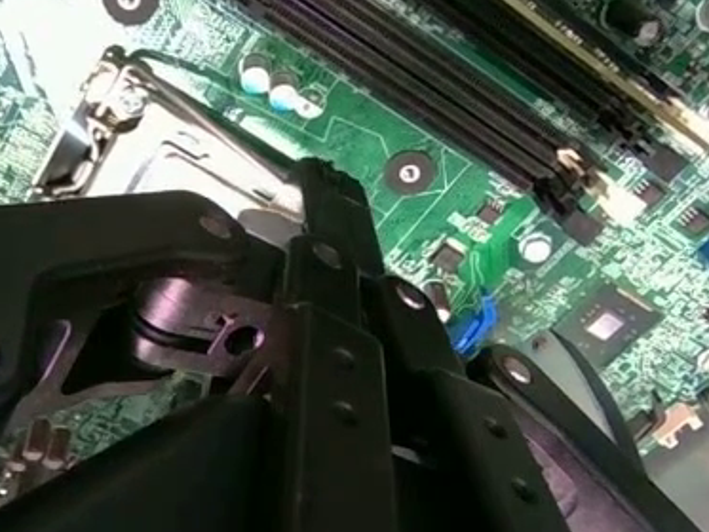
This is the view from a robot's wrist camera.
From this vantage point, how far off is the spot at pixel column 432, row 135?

17.8 centimetres

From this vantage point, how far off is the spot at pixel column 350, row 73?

16.5 centimetres

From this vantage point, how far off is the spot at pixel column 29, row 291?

7.8 centimetres

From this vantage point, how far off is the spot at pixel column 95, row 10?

15.5 centimetres

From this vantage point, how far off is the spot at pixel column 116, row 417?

22.0 centimetres

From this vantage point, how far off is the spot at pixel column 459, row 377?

10.7 centimetres

